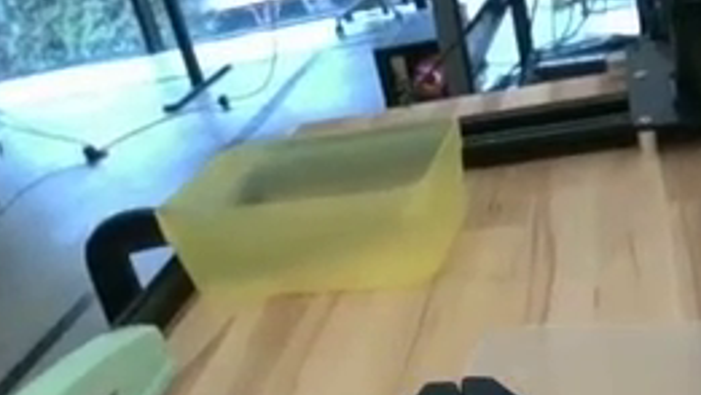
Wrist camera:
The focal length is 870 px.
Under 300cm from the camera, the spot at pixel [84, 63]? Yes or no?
no
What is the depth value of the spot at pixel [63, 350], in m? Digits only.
2.435
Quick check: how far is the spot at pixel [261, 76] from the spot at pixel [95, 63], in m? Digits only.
1.004
